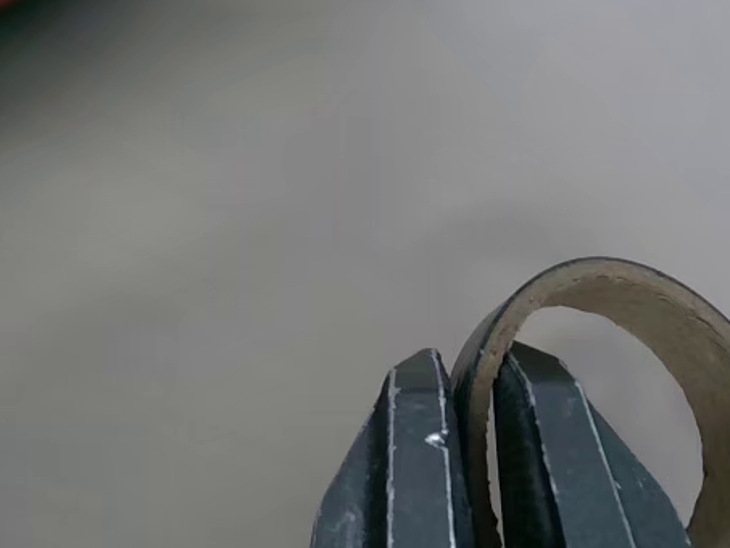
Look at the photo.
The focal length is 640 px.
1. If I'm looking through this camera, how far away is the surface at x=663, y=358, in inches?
4.1 inches
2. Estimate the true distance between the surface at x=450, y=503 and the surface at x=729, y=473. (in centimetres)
5.6 centimetres
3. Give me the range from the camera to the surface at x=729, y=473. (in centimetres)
9.1 centimetres
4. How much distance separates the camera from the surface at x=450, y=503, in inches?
2.4 inches
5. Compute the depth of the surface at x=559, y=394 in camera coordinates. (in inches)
3.0 inches
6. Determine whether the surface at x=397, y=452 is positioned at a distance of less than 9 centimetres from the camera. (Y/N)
Y
